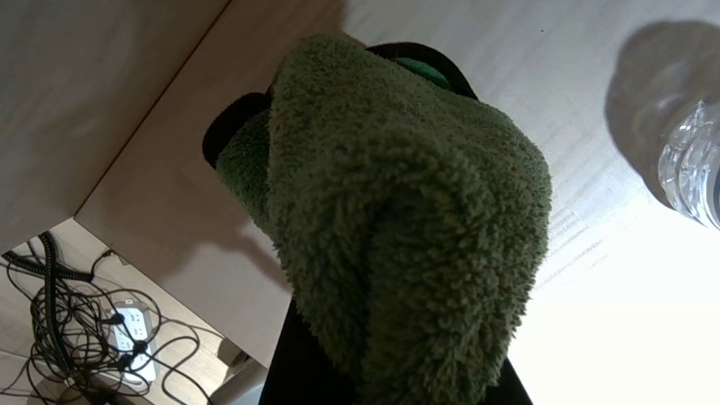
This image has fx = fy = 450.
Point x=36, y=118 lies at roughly 15 centimetres from the camera.
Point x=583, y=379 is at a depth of 30 centimetres.
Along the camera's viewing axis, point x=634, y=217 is 27 centimetres out.
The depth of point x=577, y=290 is 28 centimetres.
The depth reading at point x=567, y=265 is 28 centimetres.
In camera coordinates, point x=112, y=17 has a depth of 15 centimetres.
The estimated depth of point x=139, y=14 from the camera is 16 centimetres.
